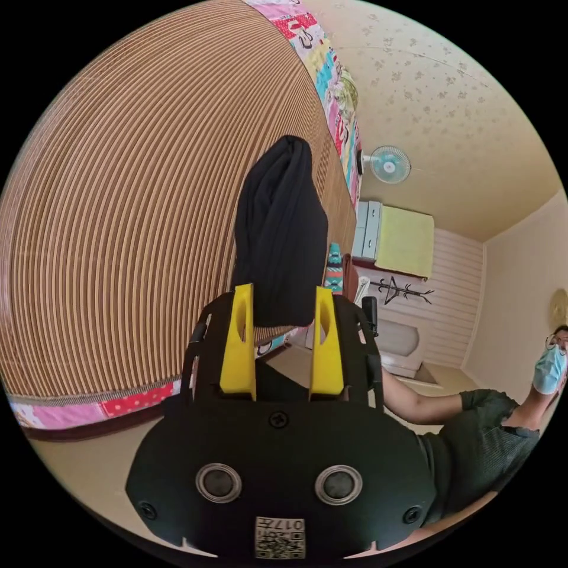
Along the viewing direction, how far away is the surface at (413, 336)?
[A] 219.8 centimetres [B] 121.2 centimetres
[A] 219.8 centimetres
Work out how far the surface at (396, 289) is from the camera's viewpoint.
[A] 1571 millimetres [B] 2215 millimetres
[B] 2215 millimetres
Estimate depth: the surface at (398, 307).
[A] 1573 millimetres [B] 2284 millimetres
[B] 2284 millimetres
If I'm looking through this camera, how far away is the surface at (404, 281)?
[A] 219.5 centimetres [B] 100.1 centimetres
[A] 219.5 centimetres
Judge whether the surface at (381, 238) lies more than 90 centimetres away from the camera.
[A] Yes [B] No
[A] Yes
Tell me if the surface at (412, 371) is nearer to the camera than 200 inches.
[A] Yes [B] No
[A] Yes
